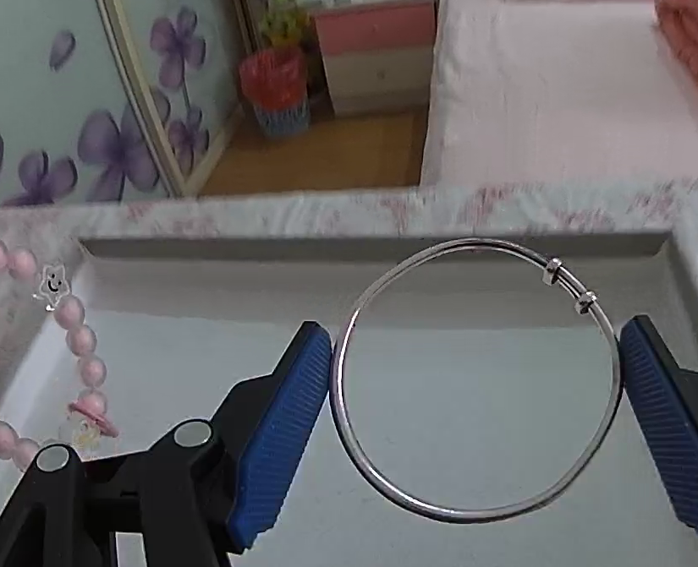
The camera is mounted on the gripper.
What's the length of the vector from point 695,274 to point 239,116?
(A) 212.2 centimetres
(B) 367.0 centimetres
A
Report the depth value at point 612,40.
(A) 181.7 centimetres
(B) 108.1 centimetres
B
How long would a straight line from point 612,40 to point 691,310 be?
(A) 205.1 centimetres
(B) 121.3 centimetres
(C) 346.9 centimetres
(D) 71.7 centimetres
B
